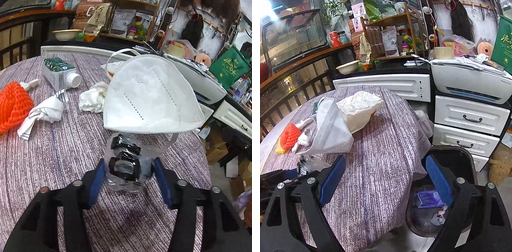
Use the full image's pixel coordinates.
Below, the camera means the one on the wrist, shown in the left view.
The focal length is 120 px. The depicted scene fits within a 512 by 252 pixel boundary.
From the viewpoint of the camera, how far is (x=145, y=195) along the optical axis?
119 mm

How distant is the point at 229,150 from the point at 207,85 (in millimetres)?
989

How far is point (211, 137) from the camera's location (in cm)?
96.2

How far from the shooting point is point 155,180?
13.5cm

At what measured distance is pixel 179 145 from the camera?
0.189 m

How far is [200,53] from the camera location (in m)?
0.669

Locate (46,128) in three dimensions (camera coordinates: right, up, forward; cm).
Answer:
(-11.7, -0.2, 14.8)

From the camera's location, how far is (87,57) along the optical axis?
15.50 inches

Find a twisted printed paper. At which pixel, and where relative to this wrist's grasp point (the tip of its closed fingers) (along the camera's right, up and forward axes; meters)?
(43, 114), offset (-0.116, 0.055, 0.002)

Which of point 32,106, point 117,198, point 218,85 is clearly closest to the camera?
point 117,198

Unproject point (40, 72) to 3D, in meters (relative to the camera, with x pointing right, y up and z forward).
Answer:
(-0.255, 0.160, 0.258)

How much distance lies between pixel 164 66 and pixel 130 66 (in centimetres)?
4.0

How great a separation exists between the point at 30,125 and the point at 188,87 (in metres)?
0.209

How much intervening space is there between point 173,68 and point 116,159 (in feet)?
0.396

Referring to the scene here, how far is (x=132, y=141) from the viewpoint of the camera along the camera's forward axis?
0.366 feet

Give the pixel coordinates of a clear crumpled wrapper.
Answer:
(126, 165)

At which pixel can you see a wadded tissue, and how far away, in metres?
(91,99), 0.176 metres

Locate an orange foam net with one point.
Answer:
[8, 108]

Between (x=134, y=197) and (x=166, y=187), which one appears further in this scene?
(x=134, y=197)

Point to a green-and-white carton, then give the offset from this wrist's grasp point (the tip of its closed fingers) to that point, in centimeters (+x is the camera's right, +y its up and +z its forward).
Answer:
[60,72], offset (-12.3, 13.7, 4.6)

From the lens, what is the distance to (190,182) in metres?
0.142

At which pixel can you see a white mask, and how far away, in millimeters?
[149, 97], 132 millimeters

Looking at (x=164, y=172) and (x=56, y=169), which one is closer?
(x=164, y=172)
